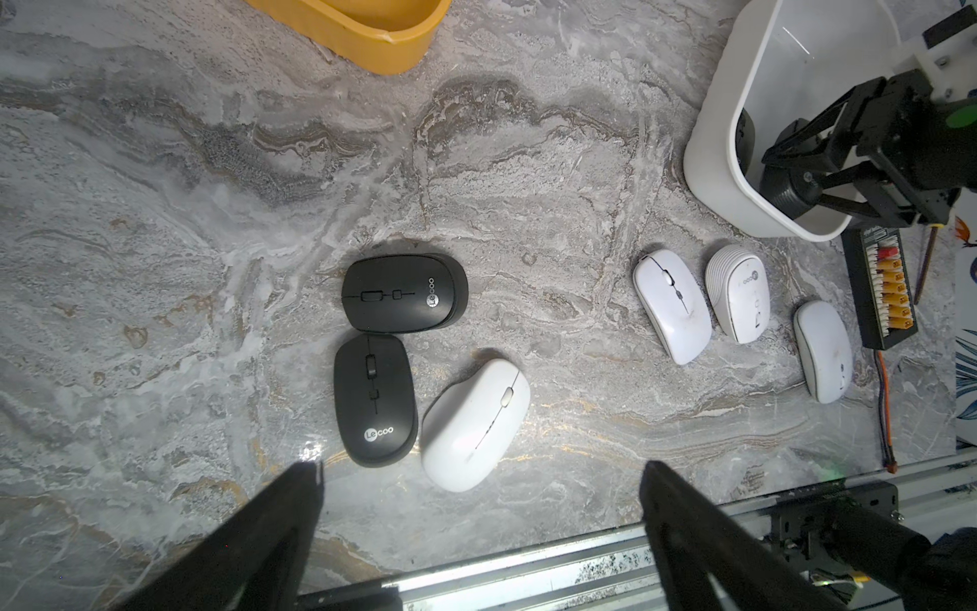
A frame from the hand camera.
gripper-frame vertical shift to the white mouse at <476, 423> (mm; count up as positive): -121
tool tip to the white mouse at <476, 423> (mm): 181
